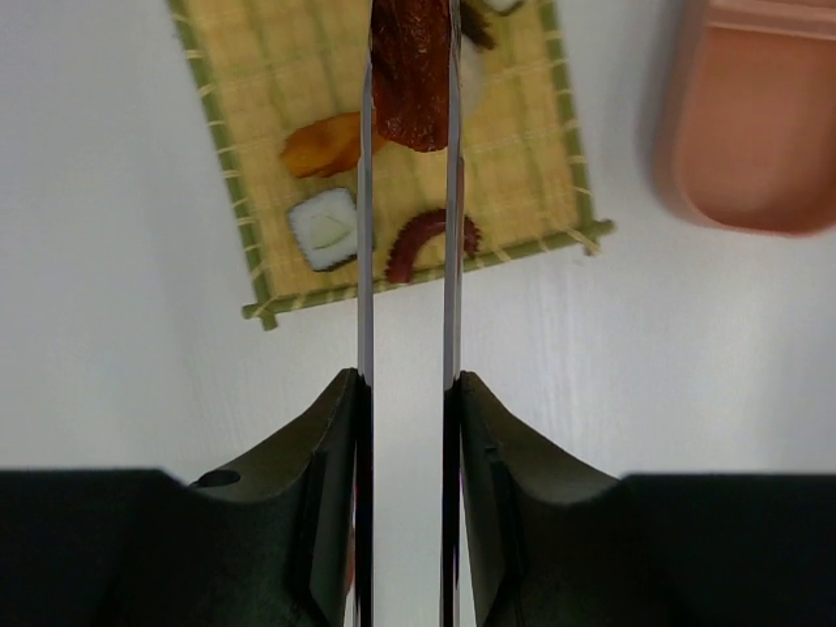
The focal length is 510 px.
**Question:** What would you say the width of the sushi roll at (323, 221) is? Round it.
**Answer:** 0.04 meters

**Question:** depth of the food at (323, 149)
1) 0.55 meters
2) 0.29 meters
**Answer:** 2

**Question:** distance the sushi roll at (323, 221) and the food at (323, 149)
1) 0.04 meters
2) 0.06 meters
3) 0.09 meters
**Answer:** 1

